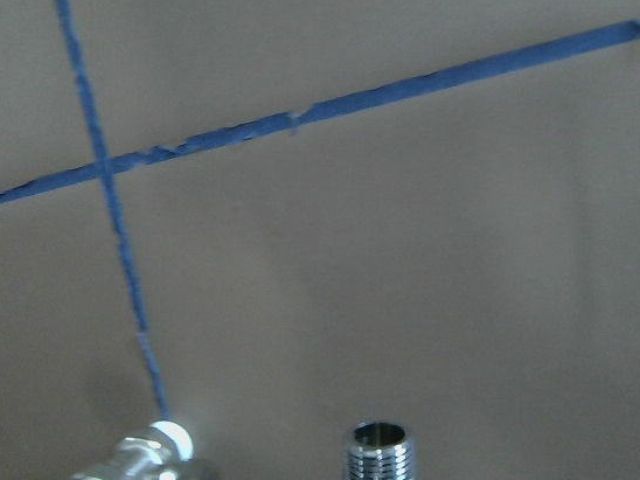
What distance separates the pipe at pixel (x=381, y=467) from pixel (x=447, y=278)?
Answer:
0.155 metres
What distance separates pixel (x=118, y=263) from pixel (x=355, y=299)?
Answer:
0.153 metres
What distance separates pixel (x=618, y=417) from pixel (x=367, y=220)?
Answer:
0.167 metres
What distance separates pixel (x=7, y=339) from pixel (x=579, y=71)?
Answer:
0.389 metres
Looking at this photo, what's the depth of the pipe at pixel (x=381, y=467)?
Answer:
0.151 metres
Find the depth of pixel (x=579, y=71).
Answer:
0.264 metres
